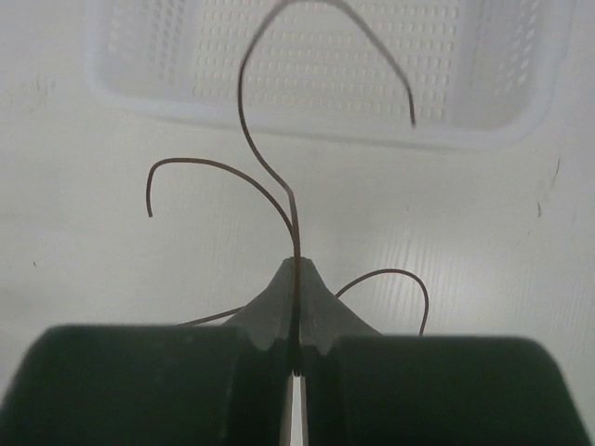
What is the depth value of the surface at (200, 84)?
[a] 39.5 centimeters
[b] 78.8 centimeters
[a] 39.5 centimeters
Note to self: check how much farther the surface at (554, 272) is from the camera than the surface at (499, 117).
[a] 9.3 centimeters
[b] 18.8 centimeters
[a] 9.3 centimeters
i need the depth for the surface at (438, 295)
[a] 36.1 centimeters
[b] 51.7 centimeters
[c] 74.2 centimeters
[a] 36.1 centimeters
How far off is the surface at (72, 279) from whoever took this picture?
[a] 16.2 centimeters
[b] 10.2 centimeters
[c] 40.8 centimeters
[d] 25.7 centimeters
[c] 40.8 centimeters
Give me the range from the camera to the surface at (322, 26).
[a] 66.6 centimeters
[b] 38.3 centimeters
[b] 38.3 centimeters
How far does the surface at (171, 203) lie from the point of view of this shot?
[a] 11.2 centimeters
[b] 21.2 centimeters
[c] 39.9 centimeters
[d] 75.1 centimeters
[c] 39.9 centimeters
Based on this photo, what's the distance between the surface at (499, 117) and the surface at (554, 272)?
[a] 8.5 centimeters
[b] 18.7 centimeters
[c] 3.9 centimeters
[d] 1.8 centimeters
[b] 18.7 centimeters
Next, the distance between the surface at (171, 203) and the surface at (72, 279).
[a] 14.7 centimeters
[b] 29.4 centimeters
[a] 14.7 centimeters
